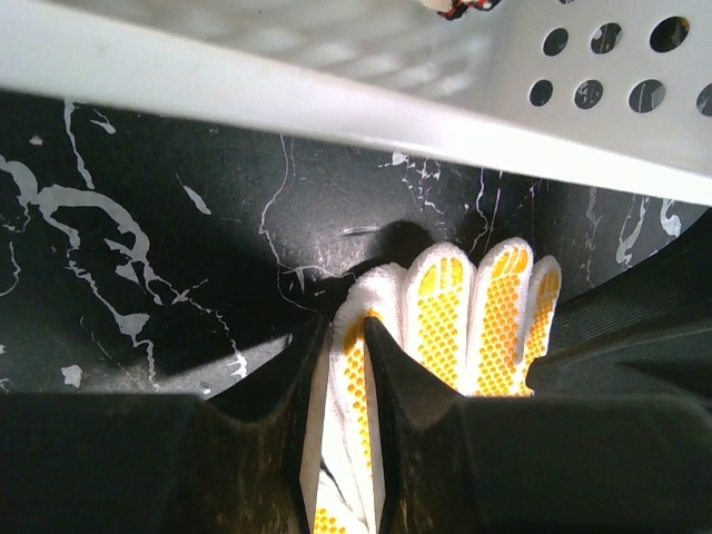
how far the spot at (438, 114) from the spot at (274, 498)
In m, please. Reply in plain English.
The distance of the spot at (438, 114) from the spot at (274, 498) is about 0.054 m.

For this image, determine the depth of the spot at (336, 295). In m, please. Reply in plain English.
Measured from the camera, the spot at (336, 295) is 0.155 m away.

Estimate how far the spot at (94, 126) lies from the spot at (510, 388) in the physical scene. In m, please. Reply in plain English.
The straight-line distance between the spot at (510, 388) and the spot at (94, 126) is 0.187 m.

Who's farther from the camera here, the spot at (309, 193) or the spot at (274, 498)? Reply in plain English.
Of the spot at (309, 193) and the spot at (274, 498), the one farther from the camera is the spot at (309, 193).

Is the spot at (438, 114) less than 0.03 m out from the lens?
no

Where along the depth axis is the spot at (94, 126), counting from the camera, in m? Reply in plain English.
The distance from the camera to the spot at (94, 126) is 0.102 m.

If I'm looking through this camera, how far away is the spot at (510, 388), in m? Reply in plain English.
The z-distance from the camera to the spot at (510, 388) is 0.199 m.

